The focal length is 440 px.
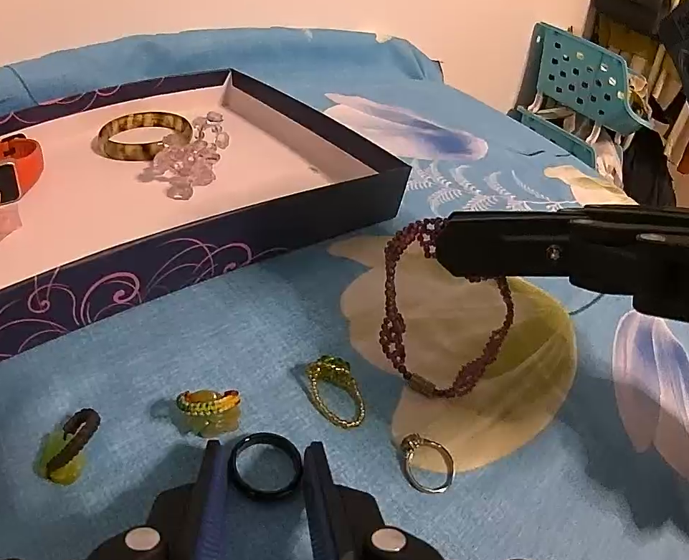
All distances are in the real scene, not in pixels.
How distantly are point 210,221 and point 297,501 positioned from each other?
0.10 meters

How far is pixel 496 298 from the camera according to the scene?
21.0 centimetres

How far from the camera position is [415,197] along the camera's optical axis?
0.883 ft

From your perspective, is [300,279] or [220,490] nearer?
[220,490]

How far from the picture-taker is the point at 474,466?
0.14 meters

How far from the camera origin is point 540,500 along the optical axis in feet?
0.44

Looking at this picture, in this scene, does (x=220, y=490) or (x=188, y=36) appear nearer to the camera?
(x=220, y=490)

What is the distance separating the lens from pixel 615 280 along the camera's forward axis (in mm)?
106

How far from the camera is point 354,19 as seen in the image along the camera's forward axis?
50.4cm

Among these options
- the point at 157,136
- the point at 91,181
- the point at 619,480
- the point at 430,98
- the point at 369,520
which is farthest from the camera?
the point at 430,98

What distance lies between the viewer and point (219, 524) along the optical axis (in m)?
0.08

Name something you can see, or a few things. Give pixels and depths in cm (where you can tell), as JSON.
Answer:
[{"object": "dark red beaded bracelet", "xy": [409, 313]}, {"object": "brown bangle", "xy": [144, 134]}, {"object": "beaded green ring", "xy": [334, 394]}, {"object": "shallow dark box", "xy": [86, 319], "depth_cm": 14.0}, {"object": "clear bead bracelet", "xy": [191, 159]}, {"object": "black ring", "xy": [265, 465]}]

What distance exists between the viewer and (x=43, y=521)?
8.7cm

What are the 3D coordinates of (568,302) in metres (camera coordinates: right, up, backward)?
(0.127, -0.008, -0.226)

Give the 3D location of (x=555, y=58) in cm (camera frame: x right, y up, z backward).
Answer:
(48.8, 50.2, -81.7)

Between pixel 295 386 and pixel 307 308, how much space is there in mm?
38

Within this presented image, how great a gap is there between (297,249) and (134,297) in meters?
0.08

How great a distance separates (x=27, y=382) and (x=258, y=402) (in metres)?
0.08
